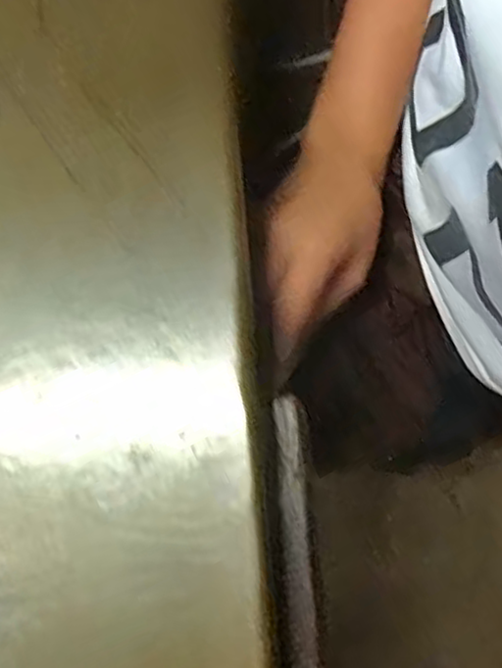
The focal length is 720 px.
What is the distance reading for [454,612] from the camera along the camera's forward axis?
3.221ft

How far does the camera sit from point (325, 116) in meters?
0.386

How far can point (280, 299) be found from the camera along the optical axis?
0.351m

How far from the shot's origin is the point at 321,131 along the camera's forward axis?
387 millimetres

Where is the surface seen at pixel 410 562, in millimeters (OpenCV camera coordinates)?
(207, 282, 971)

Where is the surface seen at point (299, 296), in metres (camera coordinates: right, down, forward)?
(0.025, -0.021, 0.352)

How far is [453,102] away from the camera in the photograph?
0.311 metres

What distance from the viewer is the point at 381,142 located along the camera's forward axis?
386 mm

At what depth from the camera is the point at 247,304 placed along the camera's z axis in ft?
1.027

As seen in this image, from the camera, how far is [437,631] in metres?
0.982

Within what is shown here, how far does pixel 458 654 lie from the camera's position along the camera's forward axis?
979mm
